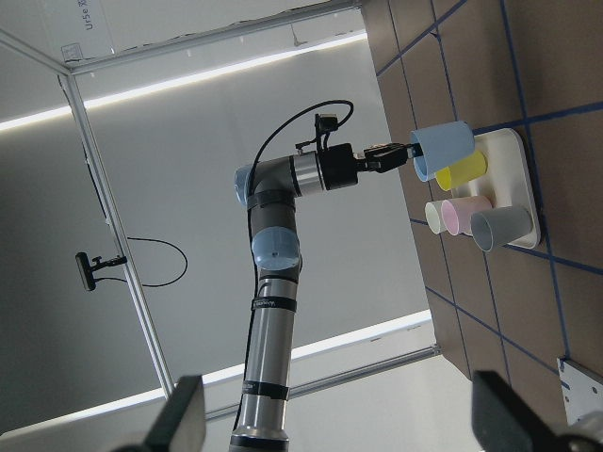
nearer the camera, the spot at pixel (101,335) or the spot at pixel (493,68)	The spot at pixel (493,68)
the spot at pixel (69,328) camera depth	2.6 meters
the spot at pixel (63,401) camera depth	2.7 meters
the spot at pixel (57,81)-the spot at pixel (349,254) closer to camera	The spot at pixel (57,81)
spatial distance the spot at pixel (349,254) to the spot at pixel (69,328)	1.8 meters
